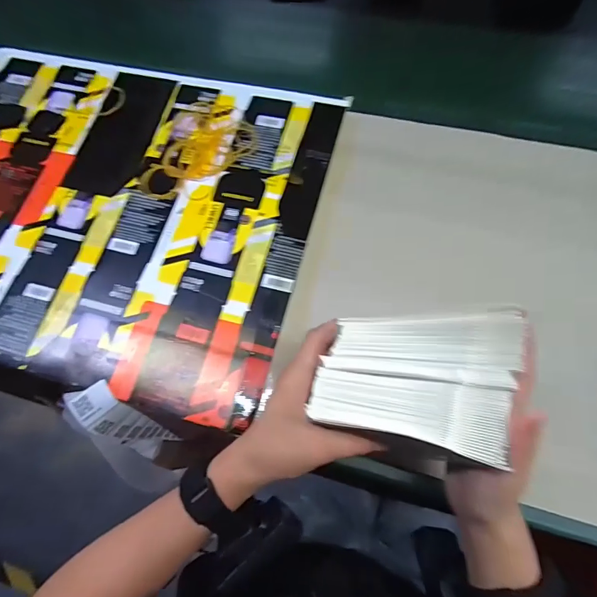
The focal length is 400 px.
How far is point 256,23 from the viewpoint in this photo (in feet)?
2.216

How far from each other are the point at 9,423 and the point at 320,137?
1284 mm

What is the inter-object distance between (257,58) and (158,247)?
1.519ft

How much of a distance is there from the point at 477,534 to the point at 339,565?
127mm

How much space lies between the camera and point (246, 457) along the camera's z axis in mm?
279

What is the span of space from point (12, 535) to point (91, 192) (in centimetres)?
116.3

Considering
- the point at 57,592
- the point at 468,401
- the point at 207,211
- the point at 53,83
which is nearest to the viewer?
the point at 468,401

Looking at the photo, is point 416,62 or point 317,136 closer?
point 317,136

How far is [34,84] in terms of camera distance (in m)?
0.516

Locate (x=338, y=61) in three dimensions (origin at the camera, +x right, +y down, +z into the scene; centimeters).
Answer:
(6.4, -39.2, 67.3)

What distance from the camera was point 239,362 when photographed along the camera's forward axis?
1.251 ft

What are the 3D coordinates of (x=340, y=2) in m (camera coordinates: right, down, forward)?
(0.063, -0.454, 0.628)

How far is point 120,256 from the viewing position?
16.77 inches

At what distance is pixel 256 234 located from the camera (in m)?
0.428

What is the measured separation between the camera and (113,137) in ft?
1.592

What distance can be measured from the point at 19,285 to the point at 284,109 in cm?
36.2

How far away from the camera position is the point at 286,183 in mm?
448

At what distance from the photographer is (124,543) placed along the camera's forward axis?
0.916ft

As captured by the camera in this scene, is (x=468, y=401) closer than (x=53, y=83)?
Yes

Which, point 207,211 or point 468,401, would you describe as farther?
point 207,211

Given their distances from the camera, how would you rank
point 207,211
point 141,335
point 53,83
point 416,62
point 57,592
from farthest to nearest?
point 416,62 > point 53,83 > point 207,211 > point 141,335 > point 57,592

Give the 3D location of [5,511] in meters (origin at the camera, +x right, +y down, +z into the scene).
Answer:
(-0.841, 0.610, 1.098)

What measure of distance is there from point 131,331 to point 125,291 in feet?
0.148
